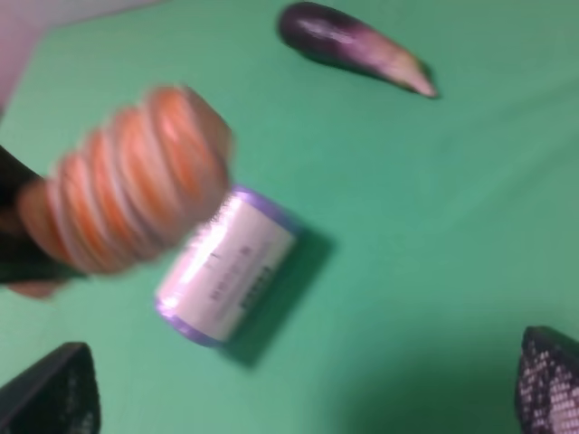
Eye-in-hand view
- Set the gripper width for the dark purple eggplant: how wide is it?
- around 3.8cm
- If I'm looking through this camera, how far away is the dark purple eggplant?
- around 45.4cm
